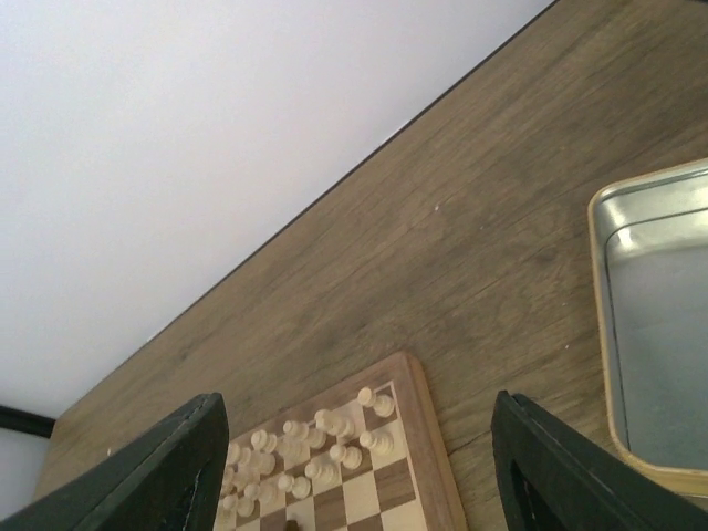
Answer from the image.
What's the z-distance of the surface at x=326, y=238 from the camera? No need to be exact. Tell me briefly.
Estimated at 57 cm.
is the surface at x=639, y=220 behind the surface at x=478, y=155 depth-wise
No.
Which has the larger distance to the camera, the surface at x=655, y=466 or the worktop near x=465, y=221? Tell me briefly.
That's the worktop near x=465, y=221.
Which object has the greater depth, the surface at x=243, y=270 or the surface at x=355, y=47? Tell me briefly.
the surface at x=243, y=270
